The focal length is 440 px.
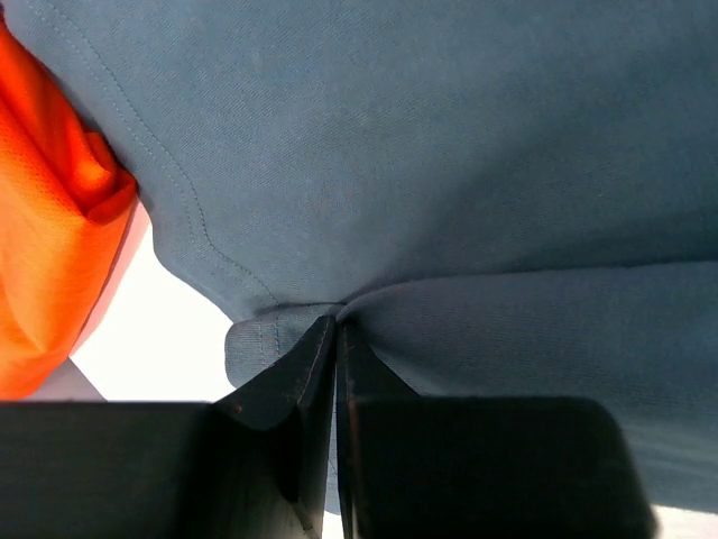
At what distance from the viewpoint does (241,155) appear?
13.6cm

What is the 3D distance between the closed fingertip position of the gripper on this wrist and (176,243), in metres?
0.073

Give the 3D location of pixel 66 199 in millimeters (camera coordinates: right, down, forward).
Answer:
(-95, -26, 143)

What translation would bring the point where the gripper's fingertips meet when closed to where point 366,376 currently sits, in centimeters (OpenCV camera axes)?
(0.8, 0.4, -5.7)

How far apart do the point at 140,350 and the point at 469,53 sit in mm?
218

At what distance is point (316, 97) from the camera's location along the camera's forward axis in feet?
0.377

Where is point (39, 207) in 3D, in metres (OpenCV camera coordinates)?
(-0.104, -0.023, 0.144)

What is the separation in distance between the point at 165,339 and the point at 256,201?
0.113 m

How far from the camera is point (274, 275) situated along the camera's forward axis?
15.3 cm

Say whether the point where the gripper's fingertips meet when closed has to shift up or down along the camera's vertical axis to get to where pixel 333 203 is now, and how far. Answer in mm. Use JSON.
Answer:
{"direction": "up", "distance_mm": 38}

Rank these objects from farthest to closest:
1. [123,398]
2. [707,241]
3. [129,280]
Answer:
[123,398], [129,280], [707,241]

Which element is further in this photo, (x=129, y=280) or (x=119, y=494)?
(x=129, y=280)

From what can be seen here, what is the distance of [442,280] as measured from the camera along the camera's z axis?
12.0 cm

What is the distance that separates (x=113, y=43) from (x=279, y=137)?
0.218 ft

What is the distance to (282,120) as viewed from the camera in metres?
0.123

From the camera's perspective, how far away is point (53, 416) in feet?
0.109

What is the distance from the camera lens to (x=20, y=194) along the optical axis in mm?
144

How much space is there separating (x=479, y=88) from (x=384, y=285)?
0.200 feet

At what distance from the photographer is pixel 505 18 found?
0.285 ft

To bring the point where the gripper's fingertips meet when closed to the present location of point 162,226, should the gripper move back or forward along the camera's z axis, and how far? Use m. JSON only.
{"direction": "forward", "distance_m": 0.020}

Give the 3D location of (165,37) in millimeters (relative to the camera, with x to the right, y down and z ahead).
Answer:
(-56, -71, 128)

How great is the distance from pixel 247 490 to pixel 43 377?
30.5cm

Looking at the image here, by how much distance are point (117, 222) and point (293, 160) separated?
0.077m

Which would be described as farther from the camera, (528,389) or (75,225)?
(75,225)

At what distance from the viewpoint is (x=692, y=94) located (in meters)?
0.079

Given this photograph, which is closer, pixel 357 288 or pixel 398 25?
pixel 398 25

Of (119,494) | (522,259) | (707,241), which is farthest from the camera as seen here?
(522,259)
